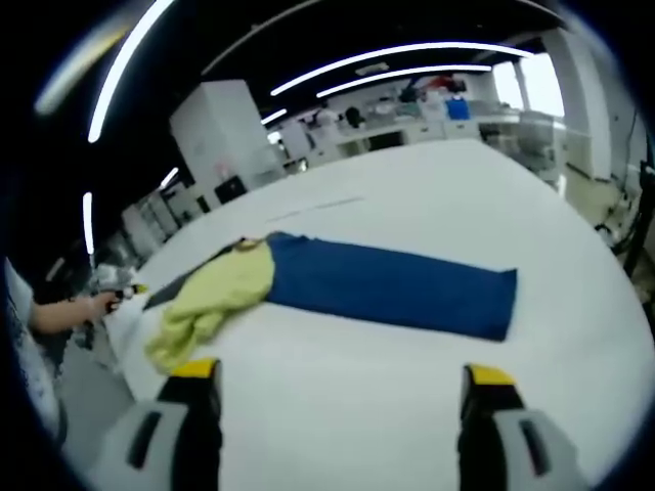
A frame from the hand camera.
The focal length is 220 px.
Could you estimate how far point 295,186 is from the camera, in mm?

853 millimeters

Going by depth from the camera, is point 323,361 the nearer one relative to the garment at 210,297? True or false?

true

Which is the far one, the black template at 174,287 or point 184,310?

the black template at 174,287

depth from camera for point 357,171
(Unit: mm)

711 millimeters

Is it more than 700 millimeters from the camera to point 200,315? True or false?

false

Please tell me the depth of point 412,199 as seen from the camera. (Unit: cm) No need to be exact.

39 centimeters

